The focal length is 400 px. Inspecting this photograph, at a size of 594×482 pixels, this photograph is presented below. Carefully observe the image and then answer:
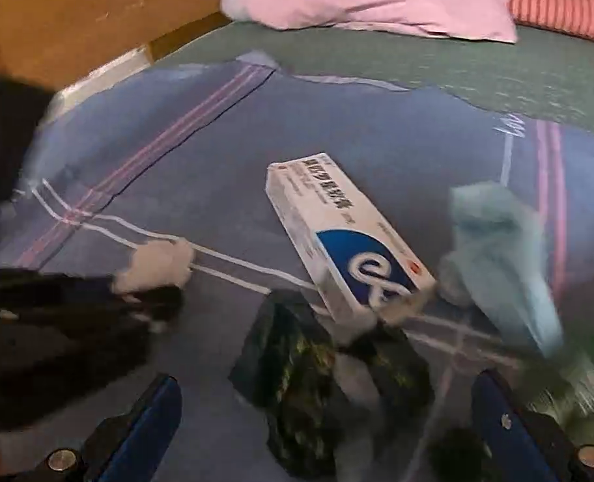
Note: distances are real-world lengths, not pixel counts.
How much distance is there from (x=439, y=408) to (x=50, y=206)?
1.140 ft

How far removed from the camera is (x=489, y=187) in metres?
0.18

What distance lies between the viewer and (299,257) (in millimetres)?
238

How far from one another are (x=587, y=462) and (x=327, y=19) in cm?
72.9

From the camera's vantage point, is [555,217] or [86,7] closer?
[555,217]

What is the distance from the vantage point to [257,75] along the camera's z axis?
46.5cm

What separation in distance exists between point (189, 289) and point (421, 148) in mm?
209

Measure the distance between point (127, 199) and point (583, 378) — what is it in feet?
1.08

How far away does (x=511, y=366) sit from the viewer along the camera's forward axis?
0.16 metres

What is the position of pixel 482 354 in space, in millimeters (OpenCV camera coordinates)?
(89, 54, 173)

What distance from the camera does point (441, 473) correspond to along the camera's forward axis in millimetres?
136

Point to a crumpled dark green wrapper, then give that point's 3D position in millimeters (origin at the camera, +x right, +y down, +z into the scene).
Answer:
(329, 385), at (11, 50, 132)

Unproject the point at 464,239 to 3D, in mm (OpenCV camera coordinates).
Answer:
(77, -1, 175)

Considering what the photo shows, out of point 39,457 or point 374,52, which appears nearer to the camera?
point 39,457

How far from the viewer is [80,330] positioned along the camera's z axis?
12.4 cm

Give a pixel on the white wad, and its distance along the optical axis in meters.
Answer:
(156, 265), 0.213 meters

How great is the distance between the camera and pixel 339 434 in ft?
0.41

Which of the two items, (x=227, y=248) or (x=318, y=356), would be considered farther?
(x=227, y=248)

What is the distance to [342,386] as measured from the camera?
131mm
